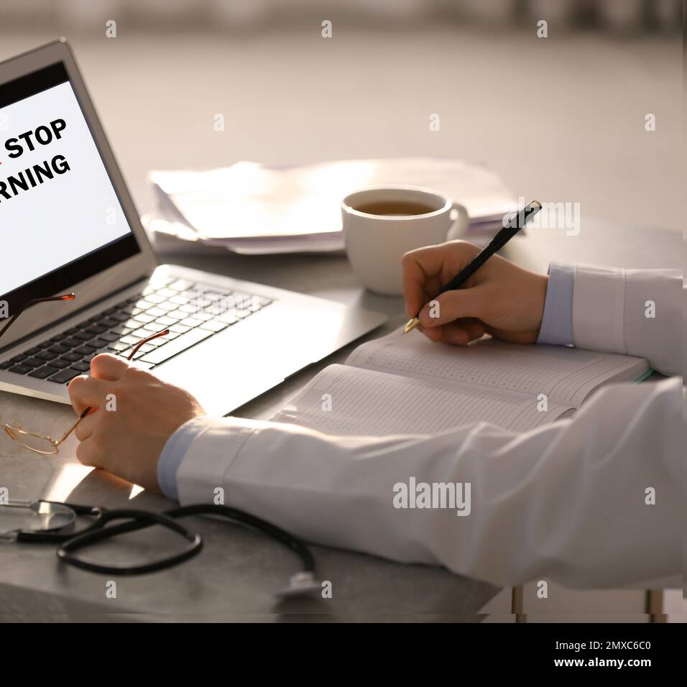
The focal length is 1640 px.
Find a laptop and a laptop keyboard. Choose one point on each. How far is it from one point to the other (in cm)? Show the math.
Laptop: at (67, 233), depth ≈ 139.6 cm
Laptop keyboard: at (135, 326), depth ≈ 135.4 cm
Offset across the image ≈ 10.0 cm
Depth offset = 139.6 − 135.4 = 4.2 cm
Distance = √(offset across the image² + depth offset²) = √(10.0² + 4.2²) = 10.8 cm
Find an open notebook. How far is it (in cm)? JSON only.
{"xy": [452, 385], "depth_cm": 122.1}
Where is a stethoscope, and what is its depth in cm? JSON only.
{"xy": [93, 532], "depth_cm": 104.1}
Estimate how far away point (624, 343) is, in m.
1.277
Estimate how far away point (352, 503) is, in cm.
104.0
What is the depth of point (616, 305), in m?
1.284
